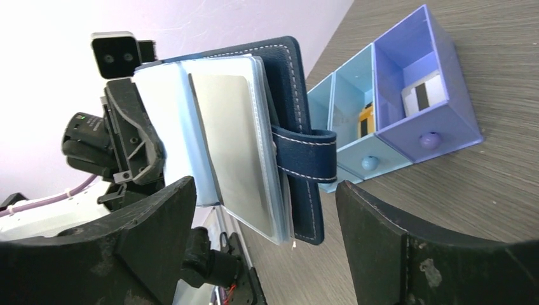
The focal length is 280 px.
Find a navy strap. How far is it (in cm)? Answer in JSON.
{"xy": [306, 150], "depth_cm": 11.3}
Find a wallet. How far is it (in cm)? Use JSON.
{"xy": [262, 133], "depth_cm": 12.0}
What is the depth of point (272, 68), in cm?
11.4
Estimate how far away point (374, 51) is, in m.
0.37
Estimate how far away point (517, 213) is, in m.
0.23
